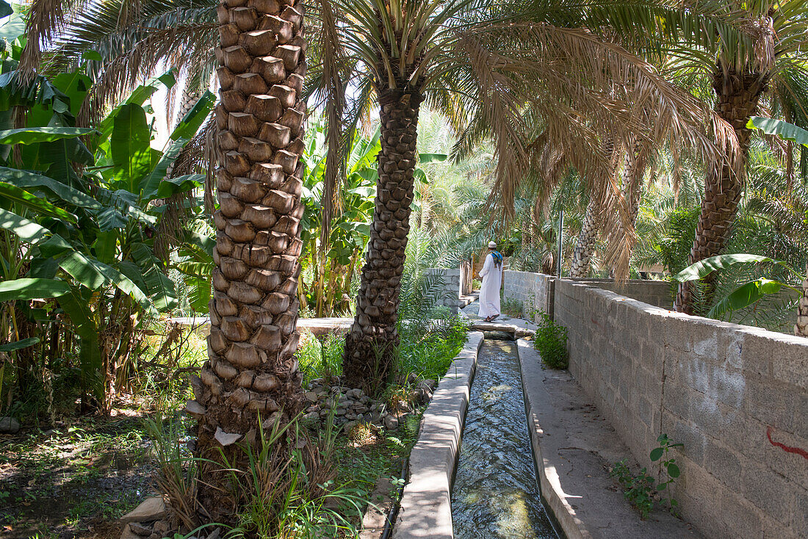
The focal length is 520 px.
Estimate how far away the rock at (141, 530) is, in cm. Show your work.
Opposite edges: (128, 525), (151, 533)
True size: about 14.9 cm
Size in pixels = sqrt((151 - 128)^2 + (533 - 525)^2) = 24 px
Distance from the camera = focal length * true size / size in pixels = 520 * 14.9 / 24 = 322.8 cm
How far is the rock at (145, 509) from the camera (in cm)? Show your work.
Opposite edges: (119, 519), (165, 513)
True size: about 29.2 cm
Size in pixels = sqrt((165 - 119)^2 + (519 - 513)^2) = 46 px
Distance from the camera = focal length * true size / size in pixels = 520 * 29.2 / 46 = 330.1 cm
